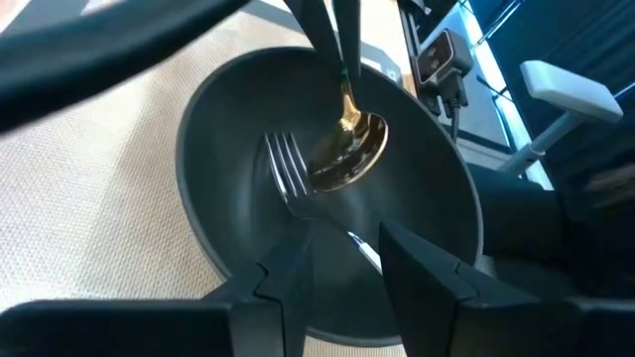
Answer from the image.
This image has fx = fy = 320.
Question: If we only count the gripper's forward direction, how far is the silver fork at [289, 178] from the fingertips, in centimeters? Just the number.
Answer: 11

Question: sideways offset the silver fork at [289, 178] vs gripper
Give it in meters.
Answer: 0.03 left

